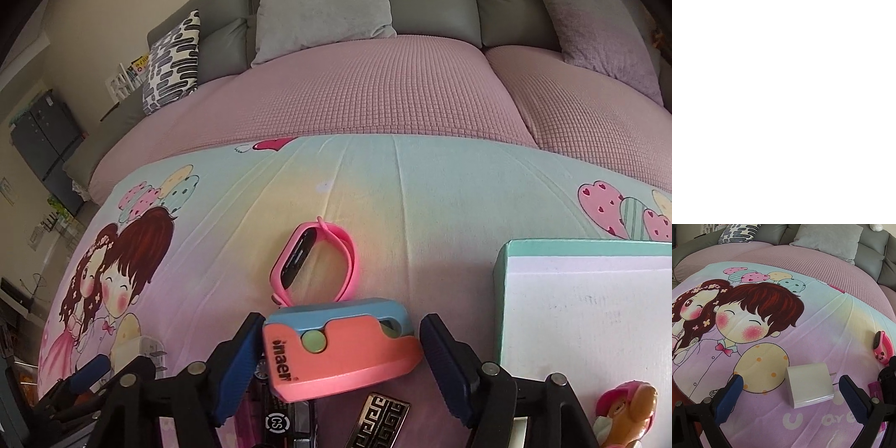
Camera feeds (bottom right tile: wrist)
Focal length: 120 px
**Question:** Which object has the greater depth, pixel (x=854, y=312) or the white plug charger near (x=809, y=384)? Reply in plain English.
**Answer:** For pixel (x=854, y=312) versus the white plug charger near (x=809, y=384), the deeper object is pixel (x=854, y=312).

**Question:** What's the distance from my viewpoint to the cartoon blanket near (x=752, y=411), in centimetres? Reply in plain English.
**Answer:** The cartoon blanket near (x=752, y=411) lies at roughly 9.8 centimetres from the camera.

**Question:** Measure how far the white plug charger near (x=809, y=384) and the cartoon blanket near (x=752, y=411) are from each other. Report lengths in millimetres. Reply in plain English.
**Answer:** The vector from the white plug charger near (x=809, y=384) to the cartoon blanket near (x=752, y=411) has a length of 65 millimetres.

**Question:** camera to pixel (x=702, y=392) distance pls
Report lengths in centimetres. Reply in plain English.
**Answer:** Relative to the camera, pixel (x=702, y=392) sits at a depth of 9.9 centimetres.

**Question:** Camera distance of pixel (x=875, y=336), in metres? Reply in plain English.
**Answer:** Looking through the camera, pixel (x=875, y=336) is about 0.170 metres away.

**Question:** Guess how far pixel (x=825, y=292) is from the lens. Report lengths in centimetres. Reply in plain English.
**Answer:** The depth of pixel (x=825, y=292) is 23.3 centimetres.

